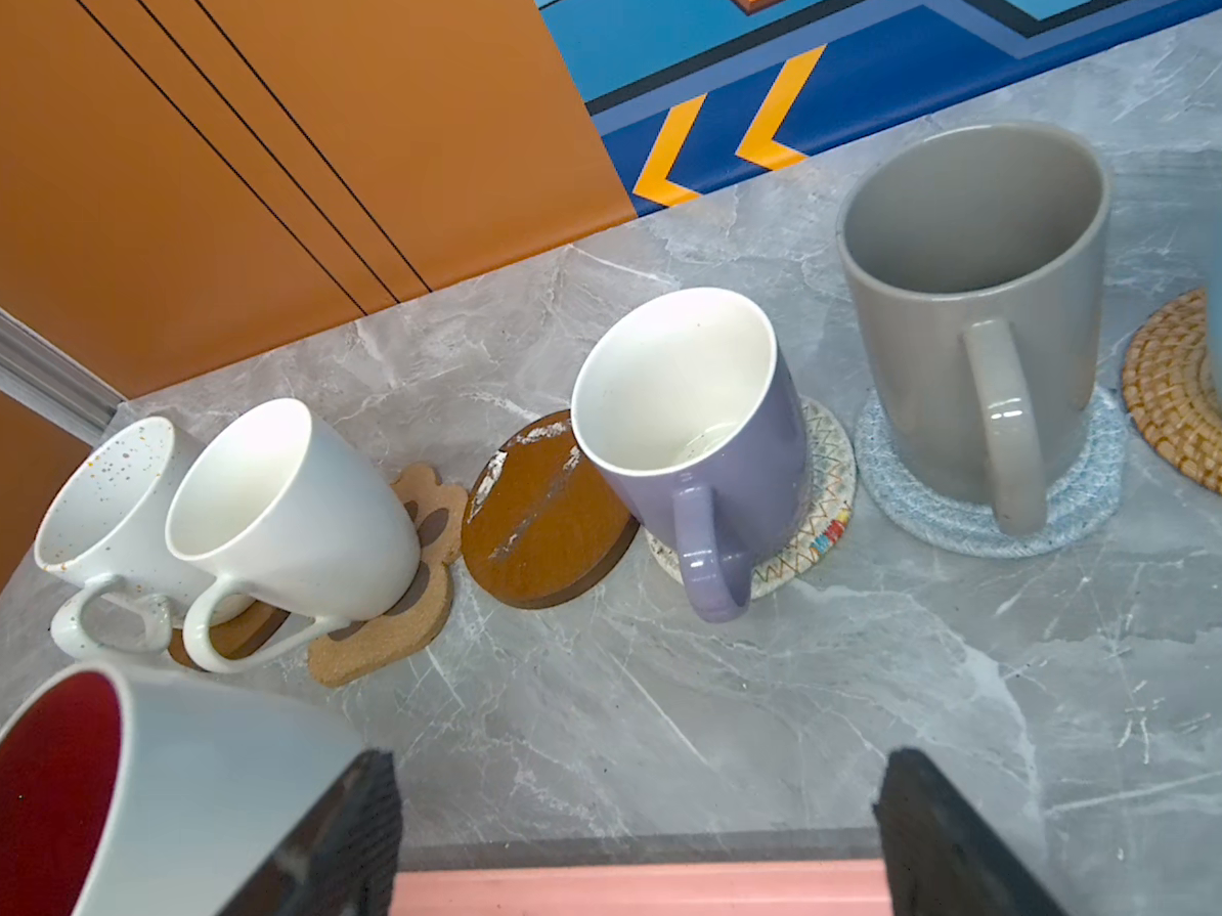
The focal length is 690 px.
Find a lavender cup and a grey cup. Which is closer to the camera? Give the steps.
Lavender cup: at (668, 356), depth ≈ 31.3 cm
Grey cup: at (969, 233), depth ≈ 26.0 cm
Compare the depths: 26.0 < 31.3
Answer: grey cup
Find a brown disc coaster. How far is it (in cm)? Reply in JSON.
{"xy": [546, 535], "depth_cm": 35.8}
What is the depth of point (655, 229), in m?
0.500
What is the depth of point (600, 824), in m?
0.273
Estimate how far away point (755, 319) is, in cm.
27.6
